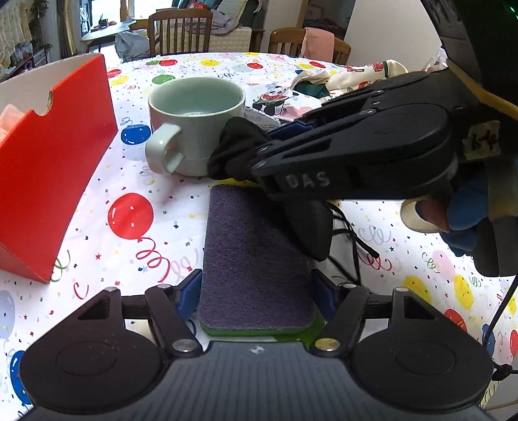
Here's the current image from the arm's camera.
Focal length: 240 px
* **the purple scouring sponge aperture needed:** 2.5 inches
* **the balloon-print tablecloth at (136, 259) distance from the black cloth at (240, 136):** 4.7 inches
* **lens-to-balloon-print tablecloth distance:** 6.6 inches
